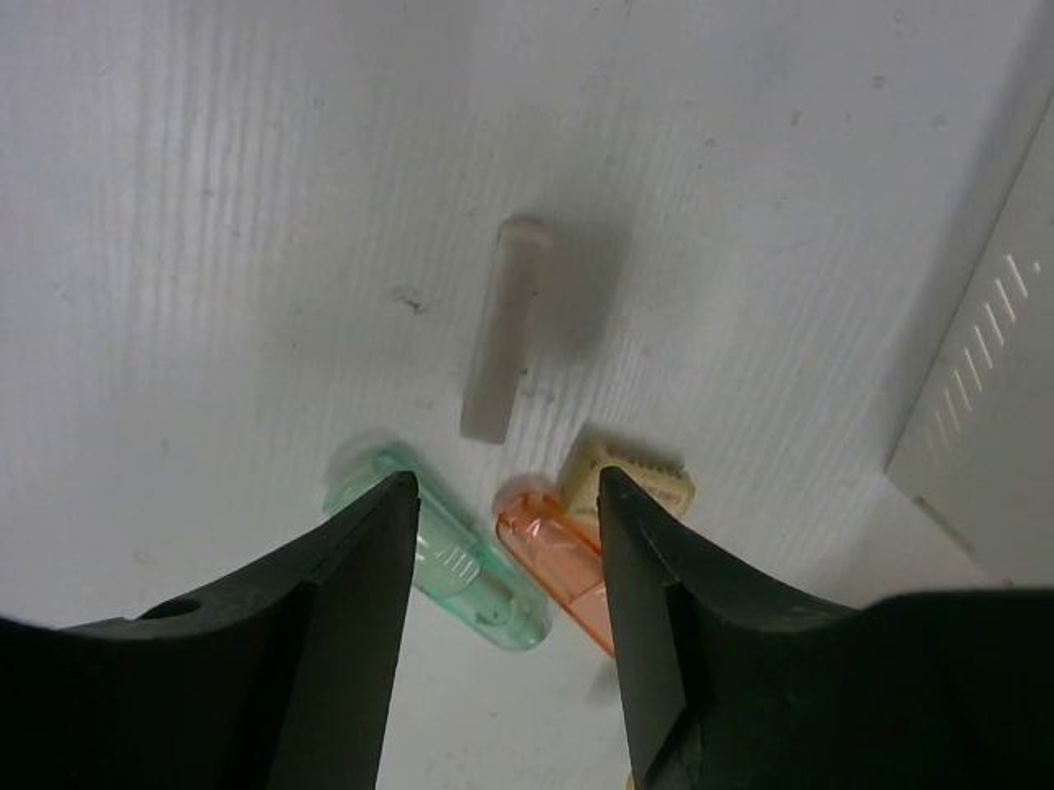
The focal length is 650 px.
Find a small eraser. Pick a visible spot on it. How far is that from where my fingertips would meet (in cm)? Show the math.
Where the fingertips would meet: pixel (507, 484), depth ≈ 14.9 cm
Small eraser: pixel (499, 353), depth ≈ 17.5 cm
Forward = object depth - fingertip depth = 17.5 - 14.9 = 2.6 cm
Right of the fingertips ≈ -0.3 cm
Down from the fingertips ≈ -3.2 cm
Distance = √(forward² + right² + down²) = √(2.6² + (-0.3)² + (-3.2)²) = 4.1 cm
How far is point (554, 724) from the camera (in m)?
0.24
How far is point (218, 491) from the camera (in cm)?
19.0
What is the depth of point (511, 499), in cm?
19.4
